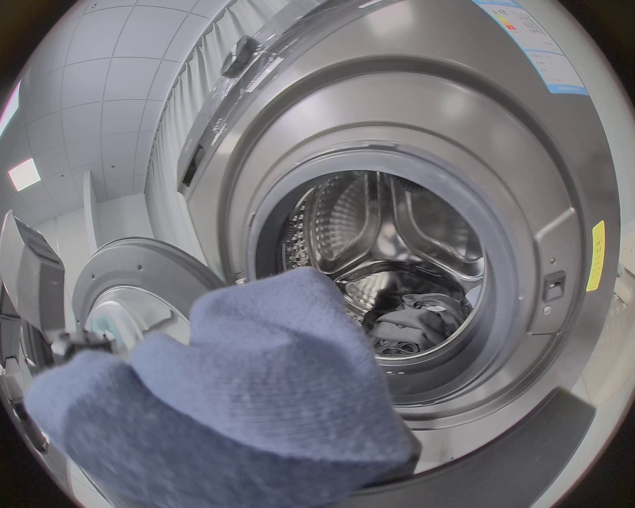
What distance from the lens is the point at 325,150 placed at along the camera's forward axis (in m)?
0.139

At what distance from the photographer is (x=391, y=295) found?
49.1cm

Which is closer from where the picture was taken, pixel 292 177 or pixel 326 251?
pixel 292 177

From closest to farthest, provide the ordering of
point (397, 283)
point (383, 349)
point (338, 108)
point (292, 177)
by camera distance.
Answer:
point (338, 108) → point (292, 177) → point (383, 349) → point (397, 283)

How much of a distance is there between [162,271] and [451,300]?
54.2 centimetres

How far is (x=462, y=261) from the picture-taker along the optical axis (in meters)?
0.337

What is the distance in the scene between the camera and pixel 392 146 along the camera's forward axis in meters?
0.108

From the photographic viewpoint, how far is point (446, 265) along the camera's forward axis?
14.01 inches

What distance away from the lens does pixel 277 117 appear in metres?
0.147

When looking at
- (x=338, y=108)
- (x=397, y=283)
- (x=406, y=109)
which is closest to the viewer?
(x=406, y=109)

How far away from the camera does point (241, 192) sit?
0.714 feet

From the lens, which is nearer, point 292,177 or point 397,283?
point 292,177

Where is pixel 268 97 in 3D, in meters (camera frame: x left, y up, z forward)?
(0.052, 0.164, 0.139)

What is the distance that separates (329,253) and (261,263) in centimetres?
31.4

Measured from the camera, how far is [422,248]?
0.370 metres

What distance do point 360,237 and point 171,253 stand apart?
0.419 meters

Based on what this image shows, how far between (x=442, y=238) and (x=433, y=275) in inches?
3.73

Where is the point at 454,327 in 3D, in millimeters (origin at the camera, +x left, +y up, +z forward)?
(-244, -132, 241)

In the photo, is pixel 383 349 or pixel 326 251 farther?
pixel 326 251

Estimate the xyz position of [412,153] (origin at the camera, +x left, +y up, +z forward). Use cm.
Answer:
(-6.9, 7.3, 10.5)

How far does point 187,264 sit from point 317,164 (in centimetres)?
25.9

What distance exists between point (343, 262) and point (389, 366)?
12.16 inches

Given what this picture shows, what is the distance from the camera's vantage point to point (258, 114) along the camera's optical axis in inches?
6.02
